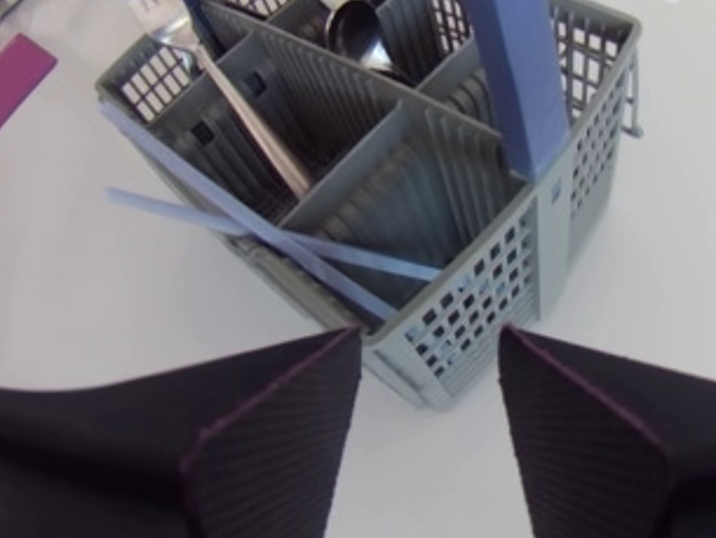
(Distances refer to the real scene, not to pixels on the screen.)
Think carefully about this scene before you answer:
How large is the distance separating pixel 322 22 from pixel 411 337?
7.00 inches

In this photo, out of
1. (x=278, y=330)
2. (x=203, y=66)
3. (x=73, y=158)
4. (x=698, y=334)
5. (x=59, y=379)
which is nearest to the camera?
(x=698, y=334)

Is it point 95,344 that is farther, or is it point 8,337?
point 8,337

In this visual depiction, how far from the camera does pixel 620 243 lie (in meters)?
0.245

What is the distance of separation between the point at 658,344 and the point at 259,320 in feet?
0.675

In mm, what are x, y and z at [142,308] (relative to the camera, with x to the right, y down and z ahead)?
(-139, 28, 324)

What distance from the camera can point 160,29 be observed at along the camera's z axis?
0.230m

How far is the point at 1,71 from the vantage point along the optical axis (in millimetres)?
612

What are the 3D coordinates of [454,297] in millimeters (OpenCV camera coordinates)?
(27, 8, 152)

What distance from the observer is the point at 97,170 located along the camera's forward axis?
40.7 centimetres

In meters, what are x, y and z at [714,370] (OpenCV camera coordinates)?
(0.159, 0.052, 0.202)

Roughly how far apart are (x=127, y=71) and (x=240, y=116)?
0.249ft

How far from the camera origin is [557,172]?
0.499 feet

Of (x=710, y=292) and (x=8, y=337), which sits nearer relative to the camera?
(x=710, y=292)

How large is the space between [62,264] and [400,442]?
0.955 feet

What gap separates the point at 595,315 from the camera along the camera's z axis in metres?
0.234

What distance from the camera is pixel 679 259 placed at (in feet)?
0.755

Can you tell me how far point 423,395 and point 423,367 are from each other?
25 mm

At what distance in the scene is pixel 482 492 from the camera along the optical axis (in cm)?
21.7

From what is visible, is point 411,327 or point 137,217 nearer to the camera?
point 411,327

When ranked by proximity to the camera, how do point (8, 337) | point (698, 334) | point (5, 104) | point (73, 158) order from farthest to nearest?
point (5, 104) > point (73, 158) > point (8, 337) > point (698, 334)

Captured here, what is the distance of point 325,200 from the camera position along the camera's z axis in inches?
7.46
